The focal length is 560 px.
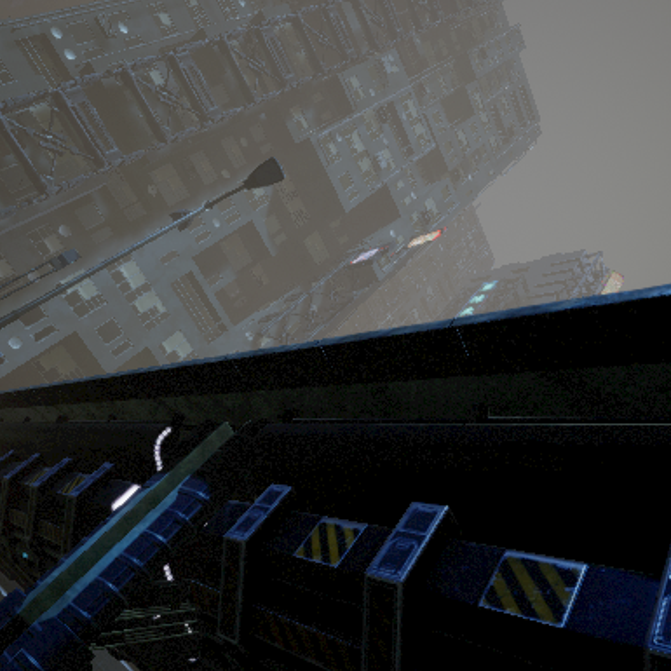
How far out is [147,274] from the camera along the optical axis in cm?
3436

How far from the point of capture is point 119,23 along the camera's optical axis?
35.1 meters

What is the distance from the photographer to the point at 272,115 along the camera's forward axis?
42.1 meters

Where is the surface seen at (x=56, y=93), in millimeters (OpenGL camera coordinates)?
(-14353, 12405, -29357)

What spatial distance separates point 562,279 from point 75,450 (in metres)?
71.2

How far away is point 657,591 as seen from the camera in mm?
2045

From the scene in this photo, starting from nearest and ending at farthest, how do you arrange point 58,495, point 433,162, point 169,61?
point 58,495 < point 169,61 < point 433,162

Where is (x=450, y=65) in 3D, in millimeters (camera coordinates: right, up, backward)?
(12335, 28890, -61681)

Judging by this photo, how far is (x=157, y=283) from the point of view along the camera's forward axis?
3477 centimetres

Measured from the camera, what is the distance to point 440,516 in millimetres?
2955

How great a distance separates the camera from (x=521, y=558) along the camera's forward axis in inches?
103

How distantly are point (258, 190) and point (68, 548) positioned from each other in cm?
3790

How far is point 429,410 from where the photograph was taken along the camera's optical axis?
406 cm

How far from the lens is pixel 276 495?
3.94m

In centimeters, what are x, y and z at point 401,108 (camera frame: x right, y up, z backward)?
(571, 1951, -4945)

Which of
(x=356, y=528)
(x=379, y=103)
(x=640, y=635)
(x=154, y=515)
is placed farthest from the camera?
(x=379, y=103)

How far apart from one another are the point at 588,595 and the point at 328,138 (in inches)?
1711

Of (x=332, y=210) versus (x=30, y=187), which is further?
(x=332, y=210)

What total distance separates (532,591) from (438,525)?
0.60 m

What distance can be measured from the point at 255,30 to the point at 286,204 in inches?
461

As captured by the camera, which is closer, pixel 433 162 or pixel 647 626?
pixel 647 626

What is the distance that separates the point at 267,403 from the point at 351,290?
134 ft

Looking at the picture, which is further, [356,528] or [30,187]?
[30,187]
